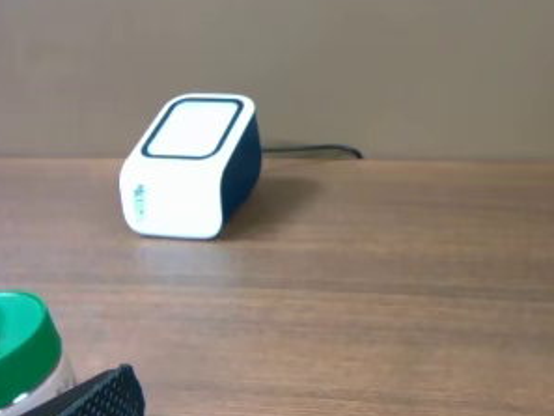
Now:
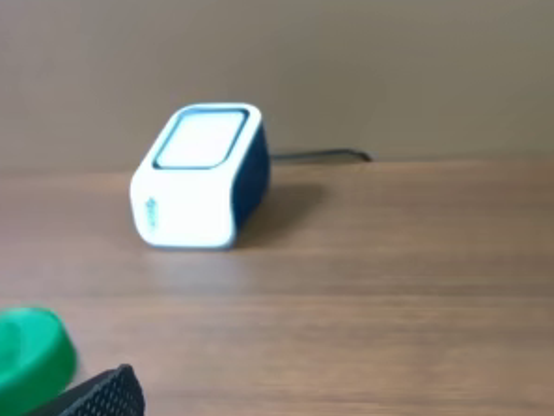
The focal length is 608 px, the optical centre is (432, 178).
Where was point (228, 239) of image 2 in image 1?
[216, 230]
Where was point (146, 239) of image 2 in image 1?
[133, 227]
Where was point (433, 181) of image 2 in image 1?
[425, 181]
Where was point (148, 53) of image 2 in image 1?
[143, 39]
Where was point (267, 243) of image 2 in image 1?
[255, 236]
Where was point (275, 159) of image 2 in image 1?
[266, 152]
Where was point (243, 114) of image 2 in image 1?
[237, 105]
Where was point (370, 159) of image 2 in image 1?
[361, 156]
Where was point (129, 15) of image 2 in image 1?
[126, 1]
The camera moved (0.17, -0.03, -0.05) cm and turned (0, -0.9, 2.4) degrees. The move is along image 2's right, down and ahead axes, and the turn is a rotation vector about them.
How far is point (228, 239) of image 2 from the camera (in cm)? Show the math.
Same point in image 1: (216, 230)
Lens distortion: small
Corrected for the turn = (216, 230) rotated by (0, 0.9, -2.4) degrees = (229, 238)
Shift in x = 229 - 228 = 1 px, too small to triangulate
Estimated depth ~ 50.0 cm
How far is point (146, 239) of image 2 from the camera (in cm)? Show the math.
Same point in image 1: (133, 227)
Lens distortion: small
Corrected for the turn = (133, 227) rotated by (0, 0.9, -2.4) degrees = (147, 239)
Shift in x = 147 - 146 = 1 px, too small to triangulate
Estimated depth ~ 50.9 cm
